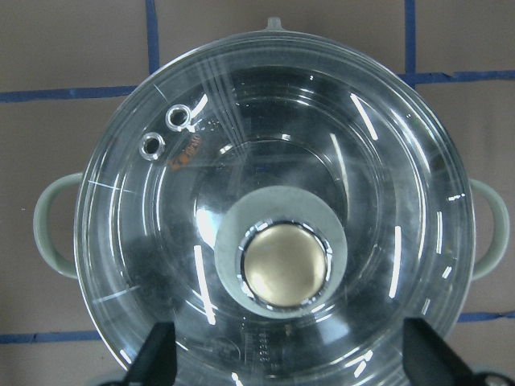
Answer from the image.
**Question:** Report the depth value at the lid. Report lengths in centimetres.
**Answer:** 18.0 cm

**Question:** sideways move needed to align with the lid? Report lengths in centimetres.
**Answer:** Left 0.4 cm

